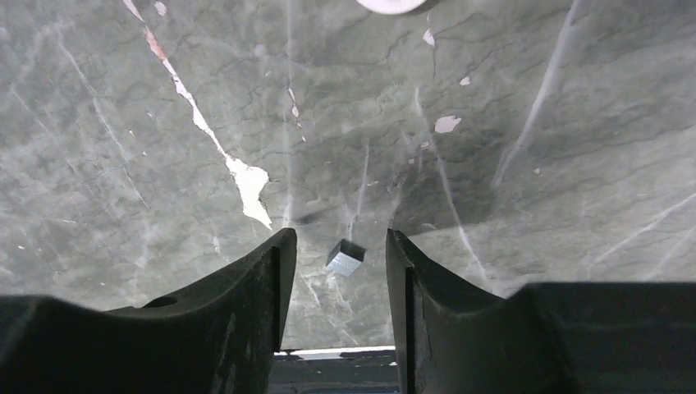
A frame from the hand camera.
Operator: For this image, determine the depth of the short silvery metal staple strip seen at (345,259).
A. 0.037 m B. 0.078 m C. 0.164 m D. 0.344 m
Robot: C.
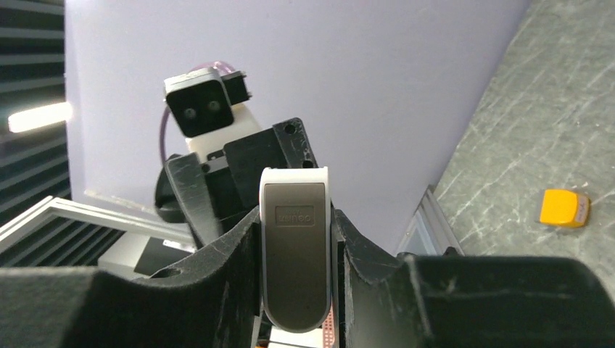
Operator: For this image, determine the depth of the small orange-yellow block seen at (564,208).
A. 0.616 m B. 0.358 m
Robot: B.
